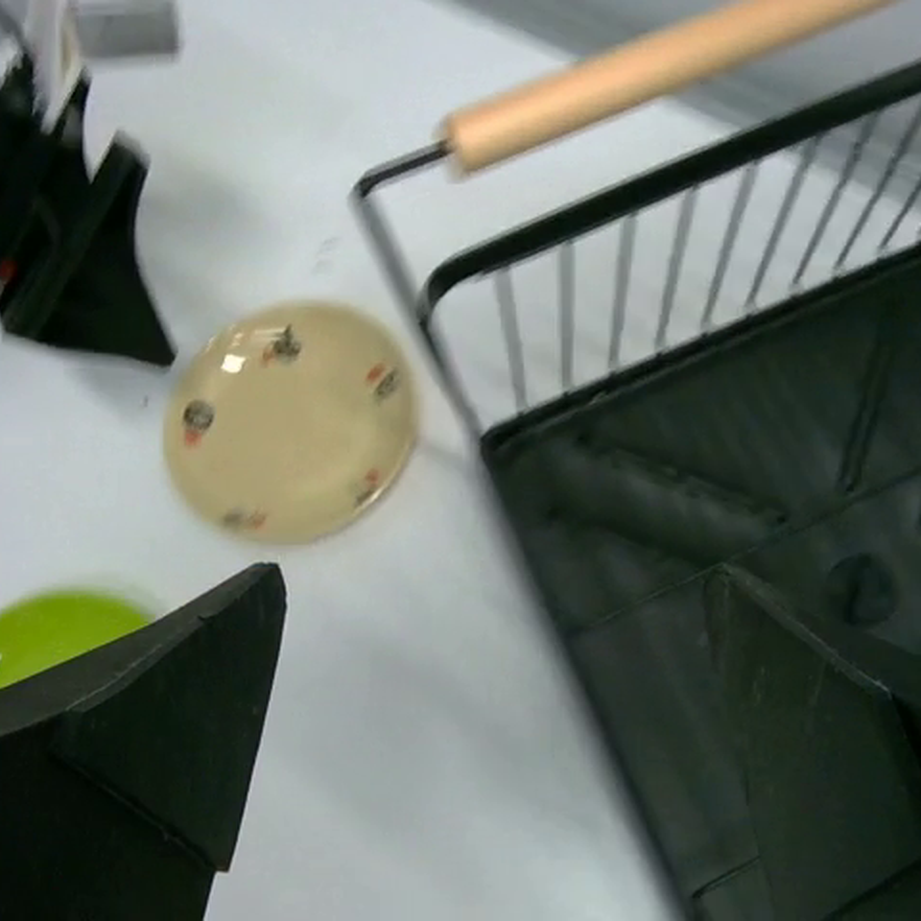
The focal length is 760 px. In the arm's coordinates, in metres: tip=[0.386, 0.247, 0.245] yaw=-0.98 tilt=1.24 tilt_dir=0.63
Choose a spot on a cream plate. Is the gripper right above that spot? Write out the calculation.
Cream plate: pixel (290, 423)
Going straight down, the gripper lands at: (550, 697)
Error right in the image ≈ -0.150 m
Error up in the image ≈ 0.159 m
Image right, in the arm's axes = (cos(yaw), sin(yaw)) = (cos(-0.98), sin(-0.98)) = (0.557, -0.830)
Image up, in the arm's axes = (-sin(yaw), cos(yaw)) = (0.830, 0.557)
Move = error right · image right + error up · image up = -0.150 · (0.557, -0.830) + 0.159 · (0.830, 0.557) = (0.048, 0.213) m
New position = tip + move = (0.386, 0.247) + (0.048, 0.213) = (0.434, 0.460) m
Distance to move = √(0.048² + 0.213²) = 0.218 m
Lined up (within 0.02 m)? 0.218 ≥ 0.02, so no
